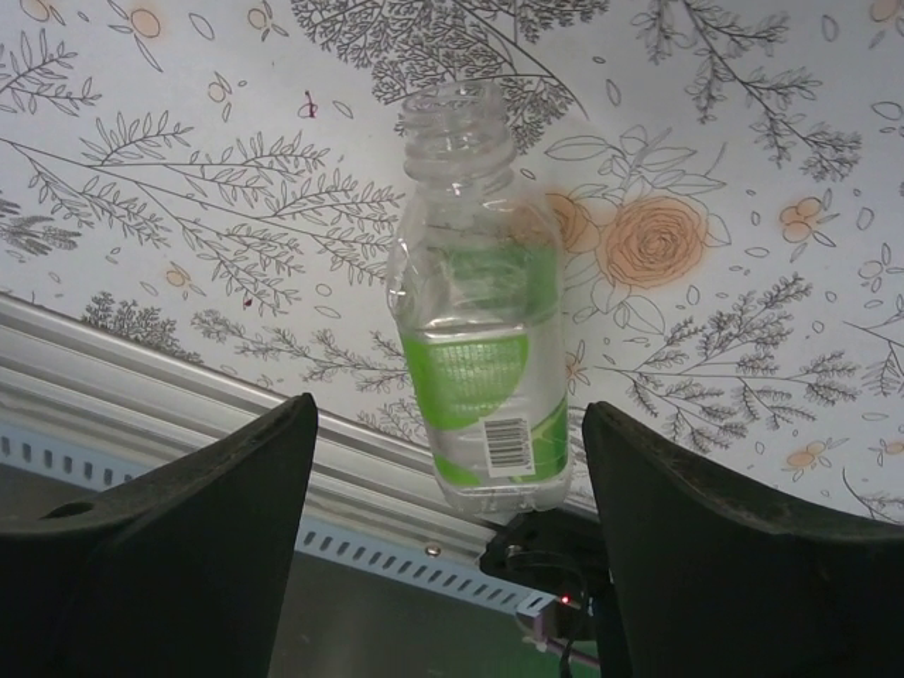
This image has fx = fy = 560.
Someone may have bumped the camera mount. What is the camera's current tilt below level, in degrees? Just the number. 51
